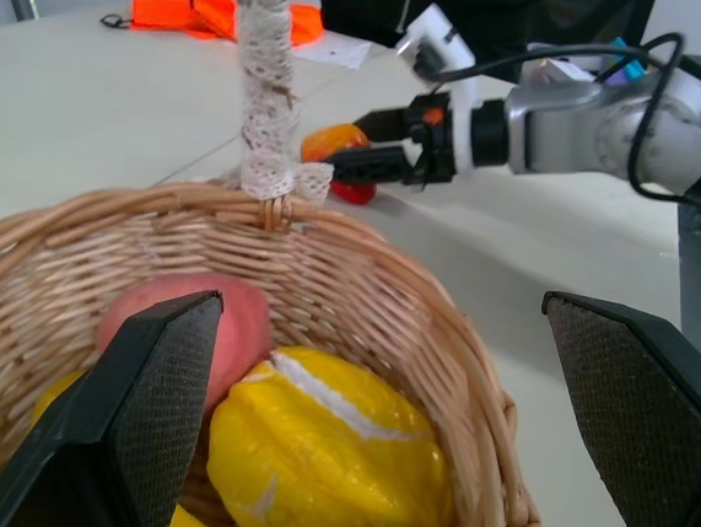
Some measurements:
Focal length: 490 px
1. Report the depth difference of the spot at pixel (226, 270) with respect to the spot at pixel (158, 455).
Roughly 15.0 centimetres
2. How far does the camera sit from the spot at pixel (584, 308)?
Roughly 8.7 centimetres
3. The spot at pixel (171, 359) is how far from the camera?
Roughly 7.6 centimetres
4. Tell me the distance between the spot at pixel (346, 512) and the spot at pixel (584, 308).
Roughly 10.4 centimetres
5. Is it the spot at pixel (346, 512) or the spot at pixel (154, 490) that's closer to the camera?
The spot at pixel (154, 490)
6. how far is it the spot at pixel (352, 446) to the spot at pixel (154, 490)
Roughly 11.0 centimetres
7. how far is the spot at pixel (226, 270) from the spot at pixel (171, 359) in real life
Roughly 14.7 centimetres
